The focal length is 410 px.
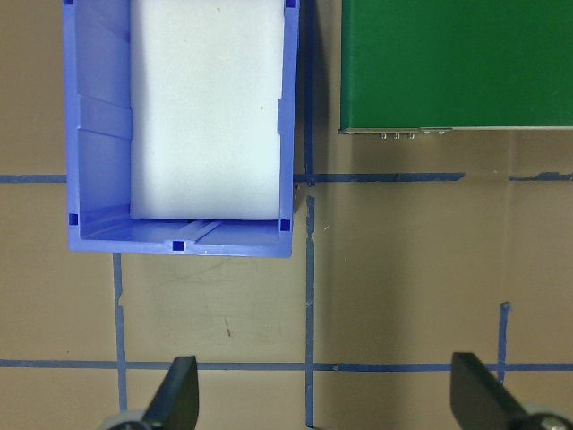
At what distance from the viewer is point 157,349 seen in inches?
20.82

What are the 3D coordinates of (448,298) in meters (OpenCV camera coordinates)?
(0.194, 0.102, 0.506)

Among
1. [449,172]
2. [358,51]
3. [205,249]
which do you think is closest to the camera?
[205,249]

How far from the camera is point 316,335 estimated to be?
51.8 cm

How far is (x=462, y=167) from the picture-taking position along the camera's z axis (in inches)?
19.21

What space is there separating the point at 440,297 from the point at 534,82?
0.258m

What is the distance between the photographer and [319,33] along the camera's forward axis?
1.565 ft

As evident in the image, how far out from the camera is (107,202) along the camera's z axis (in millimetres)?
423

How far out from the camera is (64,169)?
50.7 cm

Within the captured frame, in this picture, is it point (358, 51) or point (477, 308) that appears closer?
point (358, 51)

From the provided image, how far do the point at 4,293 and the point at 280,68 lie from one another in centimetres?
44.8

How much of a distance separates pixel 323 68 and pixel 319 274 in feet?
0.804

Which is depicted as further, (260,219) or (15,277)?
(15,277)

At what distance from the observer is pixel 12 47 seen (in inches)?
19.40

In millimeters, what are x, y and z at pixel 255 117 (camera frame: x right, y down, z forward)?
(-38, -108, 459)

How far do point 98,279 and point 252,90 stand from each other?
0.303m

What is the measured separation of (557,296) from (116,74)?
1.852 ft

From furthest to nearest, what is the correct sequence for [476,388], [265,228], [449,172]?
[449,172], [265,228], [476,388]

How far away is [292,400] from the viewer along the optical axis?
529 millimetres

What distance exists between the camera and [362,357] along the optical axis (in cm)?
51.9

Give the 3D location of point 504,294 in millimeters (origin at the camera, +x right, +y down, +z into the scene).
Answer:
(261, 96, 503)

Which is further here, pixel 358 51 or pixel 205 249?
pixel 358 51

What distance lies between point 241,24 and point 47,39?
0.238 m
